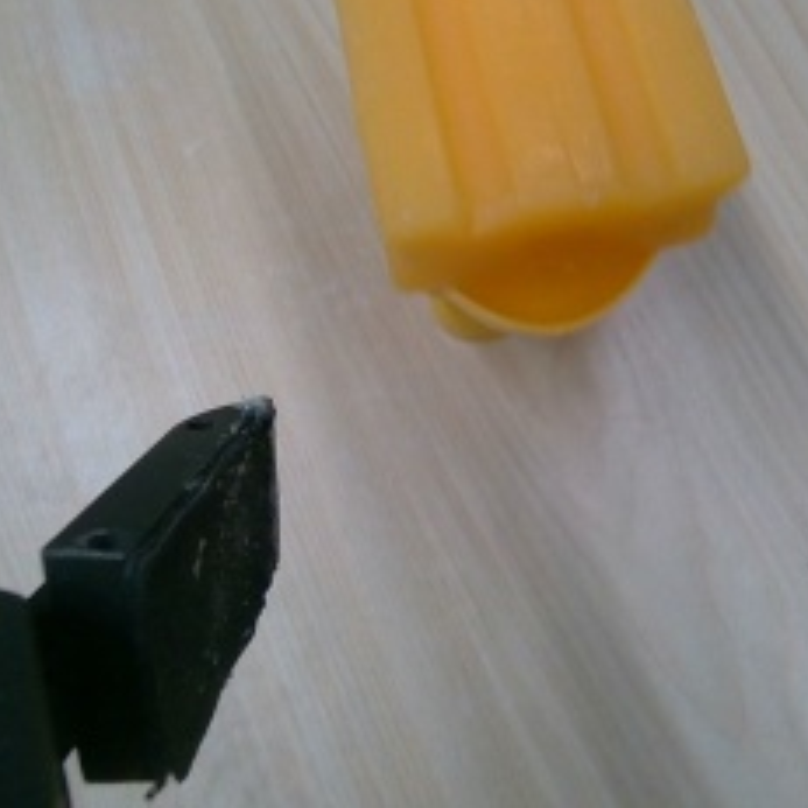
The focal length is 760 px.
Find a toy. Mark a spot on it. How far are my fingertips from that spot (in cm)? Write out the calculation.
Where the fingertips would meet: at (534, 446), depth ≈ 11.2 cm
Toy: at (529, 134), depth ≈ 13.9 cm
Forward = object depth - fingertip depth = 13.9 - 11.2 = 2.7 cm
Right of the fingertips ≈ 0.1 cm
Down from the fingertips ≈ -5.5 cm
Distance = √(forward² + right² + down²) = √(2.7² + 0.1² + (-5.5)²) = 6.1 cm
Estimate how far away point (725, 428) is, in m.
0.214
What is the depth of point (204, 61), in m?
0.245
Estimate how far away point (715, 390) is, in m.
0.217
